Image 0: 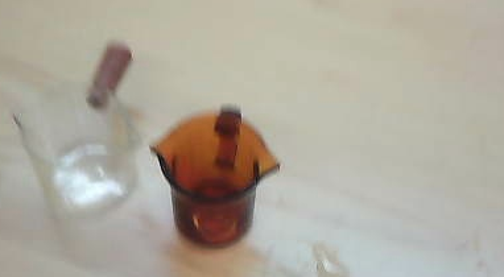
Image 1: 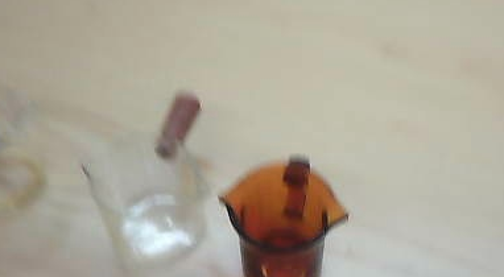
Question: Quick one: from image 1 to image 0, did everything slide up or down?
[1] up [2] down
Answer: [1]

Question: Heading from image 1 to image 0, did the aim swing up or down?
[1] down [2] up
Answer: [1]

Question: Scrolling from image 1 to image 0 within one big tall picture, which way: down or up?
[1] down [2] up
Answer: [1]

